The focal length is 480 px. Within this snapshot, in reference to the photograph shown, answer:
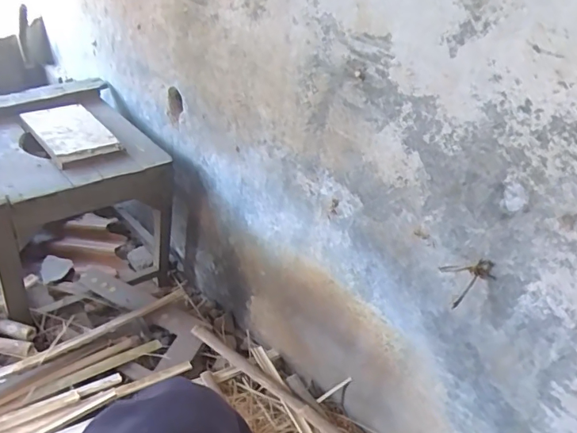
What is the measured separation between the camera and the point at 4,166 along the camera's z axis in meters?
1.057

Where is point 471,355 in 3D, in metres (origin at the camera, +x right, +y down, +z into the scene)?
(0.306, 0.232, 0.810)

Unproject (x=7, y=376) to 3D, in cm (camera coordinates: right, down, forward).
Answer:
(-61.4, 34.9, 101.5)

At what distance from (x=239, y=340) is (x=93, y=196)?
0.542 m

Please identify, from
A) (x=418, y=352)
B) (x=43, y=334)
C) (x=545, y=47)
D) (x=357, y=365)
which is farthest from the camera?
(x=43, y=334)

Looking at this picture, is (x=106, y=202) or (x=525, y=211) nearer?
(x=525, y=211)

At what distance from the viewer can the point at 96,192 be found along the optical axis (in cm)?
103.5

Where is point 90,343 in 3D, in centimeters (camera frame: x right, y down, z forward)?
(-47.2, 30.3, 111.6)

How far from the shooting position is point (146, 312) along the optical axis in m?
1.228

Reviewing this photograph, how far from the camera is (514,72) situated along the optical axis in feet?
1.993

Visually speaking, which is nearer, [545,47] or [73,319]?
[545,47]

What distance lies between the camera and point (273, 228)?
1.072 metres

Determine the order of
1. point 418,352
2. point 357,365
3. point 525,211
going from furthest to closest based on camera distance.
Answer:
point 357,365
point 418,352
point 525,211

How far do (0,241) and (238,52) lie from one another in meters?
0.648

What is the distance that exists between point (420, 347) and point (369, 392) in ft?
0.695

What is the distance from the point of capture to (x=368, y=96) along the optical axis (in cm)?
78.1

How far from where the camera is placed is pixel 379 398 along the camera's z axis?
3.350 feet

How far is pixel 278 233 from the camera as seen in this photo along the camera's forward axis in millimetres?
1068

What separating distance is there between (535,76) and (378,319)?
20.40 inches

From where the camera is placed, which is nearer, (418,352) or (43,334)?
(418,352)

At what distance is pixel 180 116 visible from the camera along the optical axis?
3.860 ft

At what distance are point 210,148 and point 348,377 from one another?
24.13 inches

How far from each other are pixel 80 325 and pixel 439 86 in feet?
3.300
